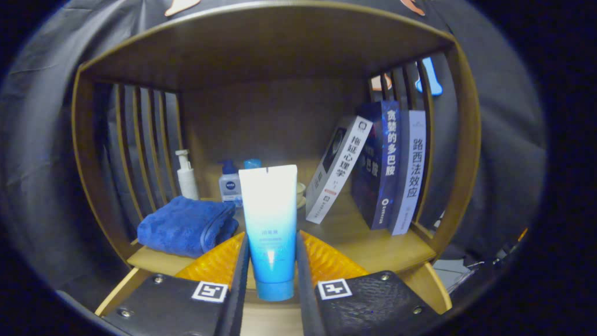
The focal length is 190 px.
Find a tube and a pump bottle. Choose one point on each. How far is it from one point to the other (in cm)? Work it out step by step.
Tube: pixel (269, 224), depth ≈ 11.7 cm
Pump bottle: pixel (185, 175), depth ≈ 43.0 cm
Difference across the image ≈ 21.0 cm
Depth difference = 43.0 − 11.7 = 31.3 cm
Distance = √(difference across the image² + depth difference²) = √(21.0² + 31.3²) = 37.7 cm
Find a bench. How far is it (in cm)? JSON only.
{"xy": [362, 241], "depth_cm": 28.2}
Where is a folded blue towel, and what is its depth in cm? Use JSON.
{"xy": [187, 225], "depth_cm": 28.2}
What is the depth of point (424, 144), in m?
0.23
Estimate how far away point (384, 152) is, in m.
0.27
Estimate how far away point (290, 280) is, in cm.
10.9
